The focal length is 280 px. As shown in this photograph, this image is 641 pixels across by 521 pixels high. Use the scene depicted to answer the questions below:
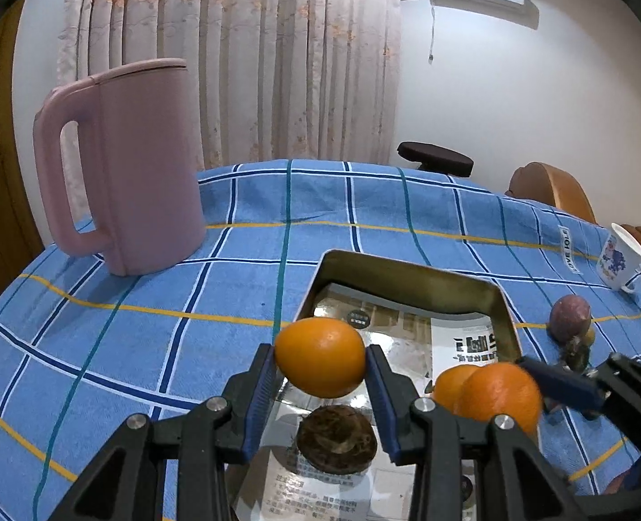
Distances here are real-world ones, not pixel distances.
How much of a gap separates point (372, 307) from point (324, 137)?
1.519 m

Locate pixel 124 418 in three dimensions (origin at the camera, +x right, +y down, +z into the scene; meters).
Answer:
(-0.128, 0.099, 0.122)

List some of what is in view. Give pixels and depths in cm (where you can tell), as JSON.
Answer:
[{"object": "blue checked cloth", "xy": [136, 330], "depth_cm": 18.4}, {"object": "white mug", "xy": [620, 258]}, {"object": "small orange", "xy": [449, 382], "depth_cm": 13.9}, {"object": "dark brown fruit", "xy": [336, 438], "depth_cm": 11.3}, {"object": "metal tray", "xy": [409, 268], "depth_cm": 20.7}, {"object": "pink jug", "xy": [121, 164], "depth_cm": 18.9}]

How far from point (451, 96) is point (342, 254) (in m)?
2.571

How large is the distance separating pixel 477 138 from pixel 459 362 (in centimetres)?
259.3

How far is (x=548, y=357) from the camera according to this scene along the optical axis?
6.99 inches

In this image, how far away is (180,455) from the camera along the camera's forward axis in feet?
0.163

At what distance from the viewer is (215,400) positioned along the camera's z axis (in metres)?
0.074

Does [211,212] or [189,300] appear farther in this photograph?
[211,212]

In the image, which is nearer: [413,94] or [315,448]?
[315,448]

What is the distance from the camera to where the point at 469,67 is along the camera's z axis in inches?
68.06

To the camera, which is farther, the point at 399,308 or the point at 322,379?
the point at 399,308

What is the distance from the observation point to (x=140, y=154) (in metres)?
0.197

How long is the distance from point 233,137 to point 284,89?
0.368 m

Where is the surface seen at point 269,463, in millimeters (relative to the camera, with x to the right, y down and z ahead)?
(-27, 109, 117)

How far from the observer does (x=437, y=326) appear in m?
0.210

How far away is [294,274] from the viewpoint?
0.848 feet

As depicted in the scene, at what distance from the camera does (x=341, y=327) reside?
0.108 metres
